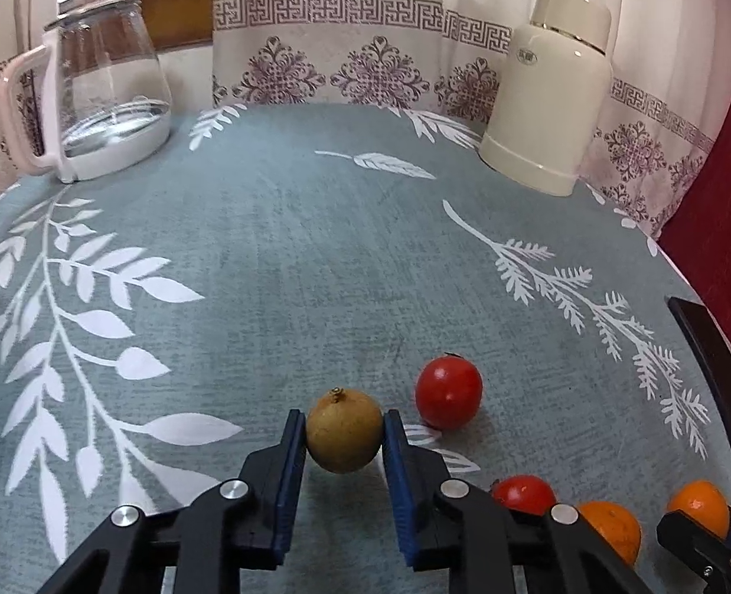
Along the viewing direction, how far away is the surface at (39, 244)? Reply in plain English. Along the camera's viewing axis, the surface at (39, 244) is 193 mm out.
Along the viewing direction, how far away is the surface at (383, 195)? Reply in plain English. Along the camera's viewing axis, the surface at (383, 195) is 276 mm out.
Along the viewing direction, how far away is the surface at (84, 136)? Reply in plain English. Along the camera's viewing axis, the surface at (84, 136) is 272 mm out.
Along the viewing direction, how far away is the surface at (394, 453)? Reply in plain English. Along the camera's viewing axis, the surface at (394, 453) is 93 mm out.
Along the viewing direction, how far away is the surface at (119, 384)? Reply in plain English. Along the camera's viewing axis, the surface at (119, 384) is 135 mm out.
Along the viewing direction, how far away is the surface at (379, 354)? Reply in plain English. Along the camera's viewing axis, the surface at (379, 354) is 170 mm out.
